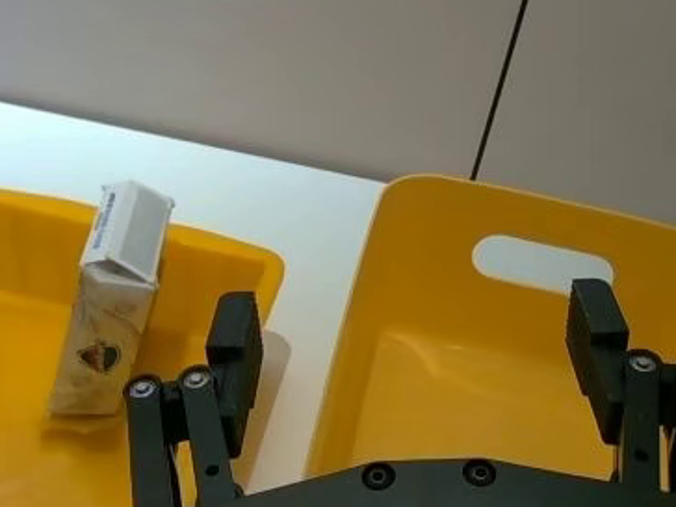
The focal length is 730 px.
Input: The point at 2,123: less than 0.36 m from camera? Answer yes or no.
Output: No
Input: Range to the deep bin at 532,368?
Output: 0.450 m
